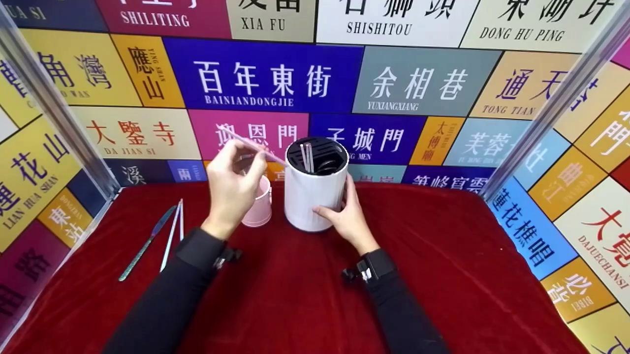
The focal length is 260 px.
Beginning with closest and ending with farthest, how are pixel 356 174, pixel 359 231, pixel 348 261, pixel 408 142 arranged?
pixel 359 231
pixel 348 261
pixel 408 142
pixel 356 174

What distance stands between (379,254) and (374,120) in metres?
0.35

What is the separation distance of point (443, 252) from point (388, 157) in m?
0.30

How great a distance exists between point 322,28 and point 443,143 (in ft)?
1.54

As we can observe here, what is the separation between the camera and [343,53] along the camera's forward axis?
0.55 m

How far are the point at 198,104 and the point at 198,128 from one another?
0.07 m

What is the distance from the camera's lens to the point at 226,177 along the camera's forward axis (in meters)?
0.40

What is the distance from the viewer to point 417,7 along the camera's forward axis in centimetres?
49.4

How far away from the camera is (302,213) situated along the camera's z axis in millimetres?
644

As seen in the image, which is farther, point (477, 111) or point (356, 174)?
point (356, 174)

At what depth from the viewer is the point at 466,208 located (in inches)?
30.67

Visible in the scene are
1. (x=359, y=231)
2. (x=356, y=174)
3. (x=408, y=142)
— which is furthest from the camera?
(x=356, y=174)

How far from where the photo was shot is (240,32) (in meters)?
0.51

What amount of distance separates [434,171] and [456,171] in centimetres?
6.9

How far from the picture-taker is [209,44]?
1.753ft

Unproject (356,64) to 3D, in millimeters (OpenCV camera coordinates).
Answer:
(105, -257, 570)

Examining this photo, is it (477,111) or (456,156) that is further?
(456,156)

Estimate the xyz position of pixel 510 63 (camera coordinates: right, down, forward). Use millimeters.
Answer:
(456, -265, 586)

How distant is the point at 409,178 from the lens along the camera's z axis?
0.83 meters

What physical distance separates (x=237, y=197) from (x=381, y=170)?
0.53 m

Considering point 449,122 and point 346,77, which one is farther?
point 449,122

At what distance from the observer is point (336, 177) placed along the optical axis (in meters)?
0.57

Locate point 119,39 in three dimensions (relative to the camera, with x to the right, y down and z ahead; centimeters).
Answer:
(-38.8, -28.9, 53.0)
